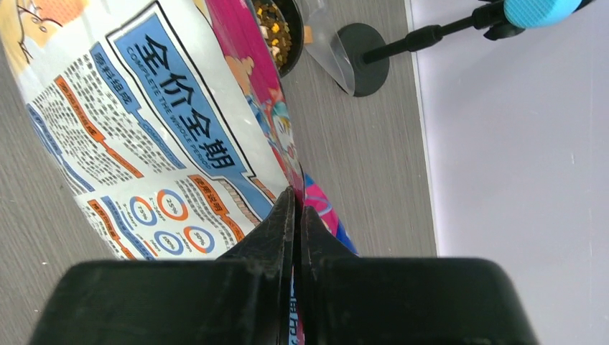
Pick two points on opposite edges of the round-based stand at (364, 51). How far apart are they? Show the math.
True span ≈ 10.6 cm
Edge pixels: (357, 23), (375, 91)
Span in the image = √((375 - 357)² + (91 - 23)²) = 70 px
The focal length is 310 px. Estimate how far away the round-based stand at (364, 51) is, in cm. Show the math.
Depth = focal length × true span / span in the image = 310 × 10.6 / 70 = 46.9 cm
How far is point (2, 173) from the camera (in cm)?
29.7
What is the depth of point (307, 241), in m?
0.095
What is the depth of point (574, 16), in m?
0.379
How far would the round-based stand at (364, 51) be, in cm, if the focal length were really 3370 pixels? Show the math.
Depth = focal length × true span / span in the image = 3370 × 10.6 / 70 = 510.3 cm
